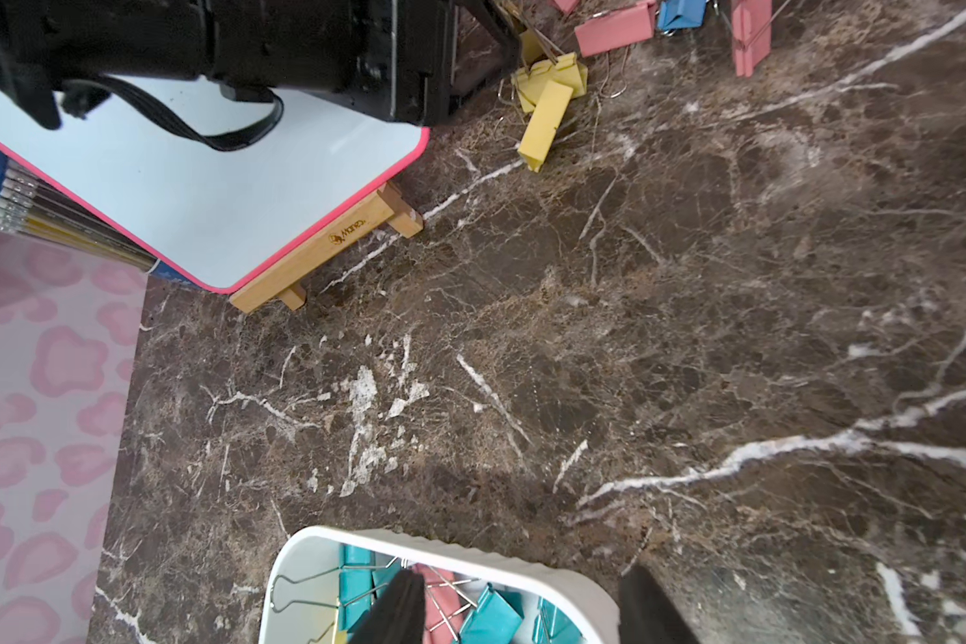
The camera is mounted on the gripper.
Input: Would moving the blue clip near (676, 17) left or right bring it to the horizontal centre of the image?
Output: Left.
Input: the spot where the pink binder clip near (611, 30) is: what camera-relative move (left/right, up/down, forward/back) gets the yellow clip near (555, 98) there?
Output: 3.9 centimeters right, 4.2 centimeters up, 0.3 centimeters back.
